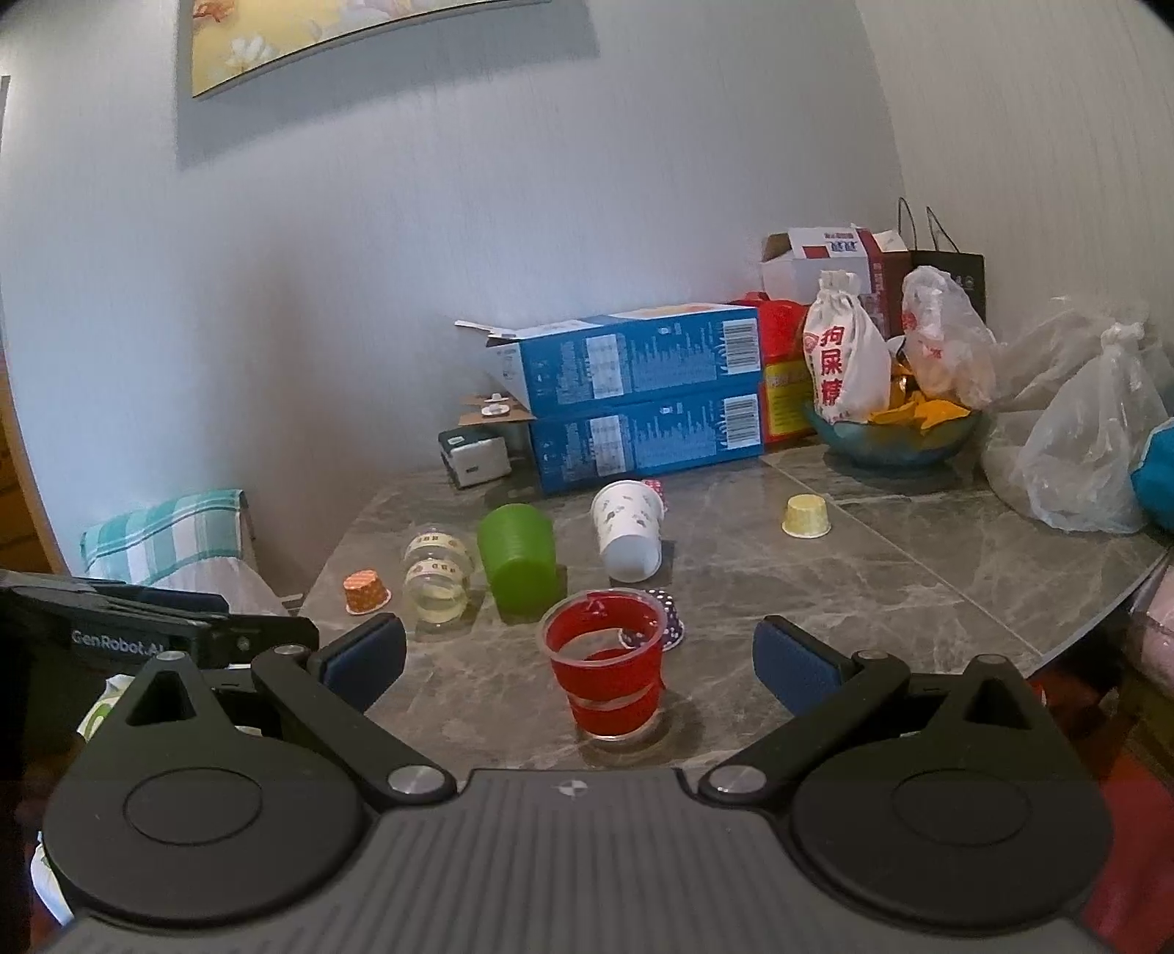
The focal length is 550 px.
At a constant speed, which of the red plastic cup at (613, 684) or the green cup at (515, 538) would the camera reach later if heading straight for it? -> the green cup
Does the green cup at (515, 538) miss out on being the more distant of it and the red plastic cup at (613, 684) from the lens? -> no
